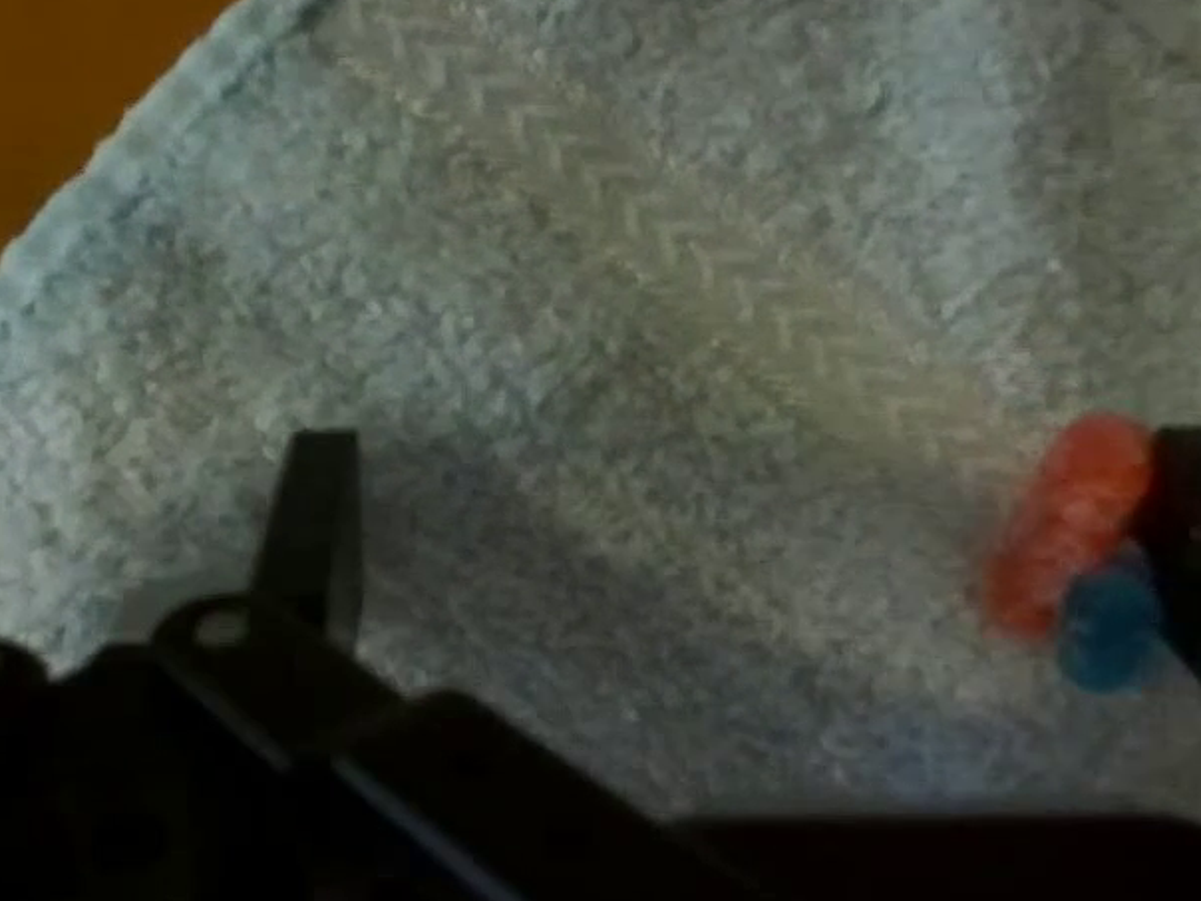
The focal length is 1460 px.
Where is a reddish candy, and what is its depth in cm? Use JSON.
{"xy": [1096, 470], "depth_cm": 16.6}
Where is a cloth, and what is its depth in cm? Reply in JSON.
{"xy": [742, 146], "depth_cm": 17.1}
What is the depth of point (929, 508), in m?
0.172
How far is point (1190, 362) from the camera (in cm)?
17.6
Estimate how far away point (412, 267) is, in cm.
16.6
